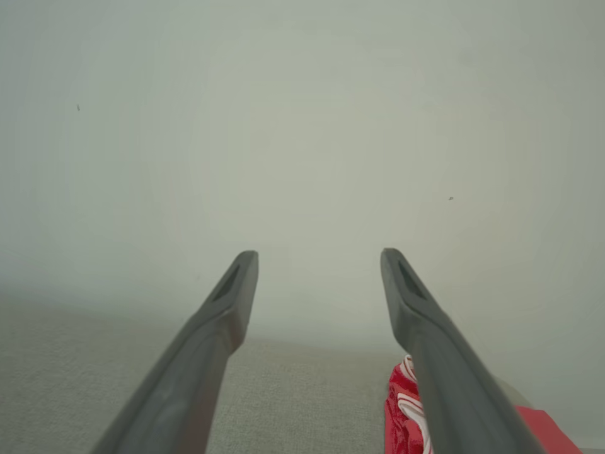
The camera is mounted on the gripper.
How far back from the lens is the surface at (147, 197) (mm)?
510 millimetres
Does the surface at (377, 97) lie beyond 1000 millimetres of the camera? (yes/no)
no
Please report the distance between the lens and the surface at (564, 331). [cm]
49.2 centimetres
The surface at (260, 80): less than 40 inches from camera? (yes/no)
yes
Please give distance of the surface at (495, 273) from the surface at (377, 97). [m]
0.341 metres
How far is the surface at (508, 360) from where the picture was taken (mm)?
515 millimetres
